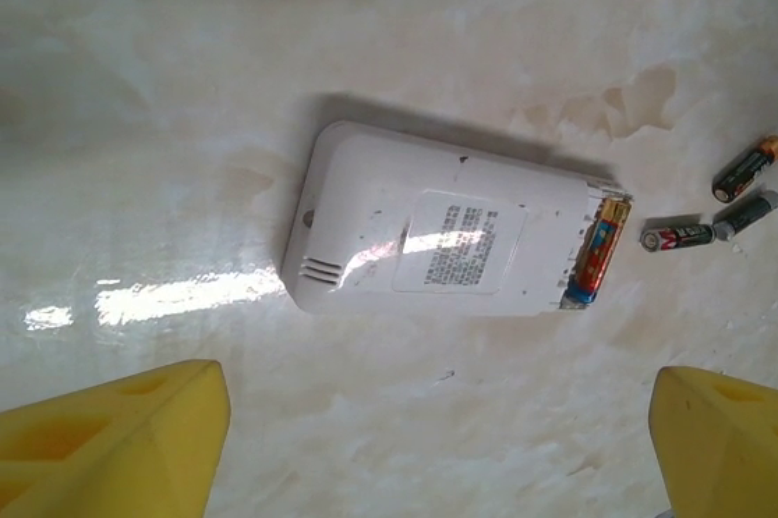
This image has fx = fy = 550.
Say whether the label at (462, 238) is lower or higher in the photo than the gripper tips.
Higher.
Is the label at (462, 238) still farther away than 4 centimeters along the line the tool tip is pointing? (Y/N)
Y.
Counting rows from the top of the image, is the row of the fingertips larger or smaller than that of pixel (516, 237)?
Larger.
